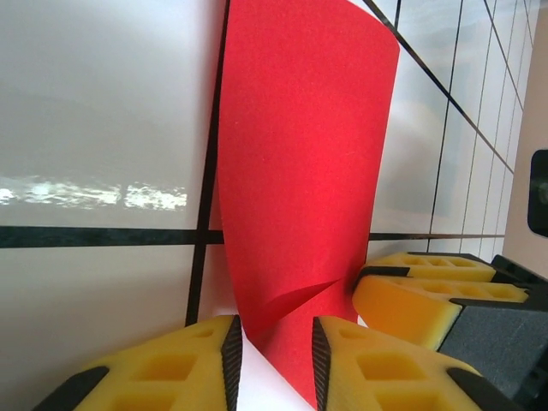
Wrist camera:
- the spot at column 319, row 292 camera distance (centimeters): 13.5
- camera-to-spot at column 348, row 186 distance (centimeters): 14.0
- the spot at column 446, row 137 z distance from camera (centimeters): 24.5
